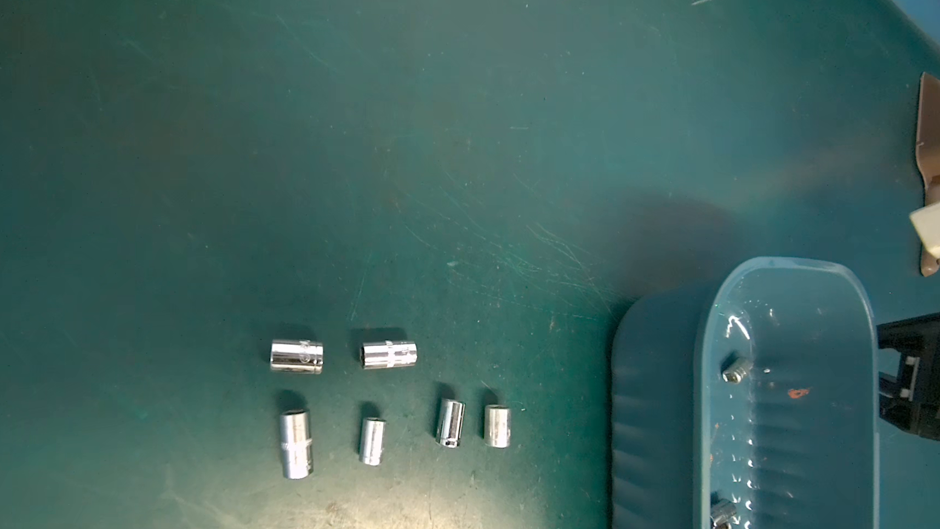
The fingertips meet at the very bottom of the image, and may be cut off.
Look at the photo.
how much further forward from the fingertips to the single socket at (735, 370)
The single socket at (735, 370) is 15 centimetres ahead.

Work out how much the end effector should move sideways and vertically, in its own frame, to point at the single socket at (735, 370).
You'd move 22 centimetres right and 6 centimetres down.

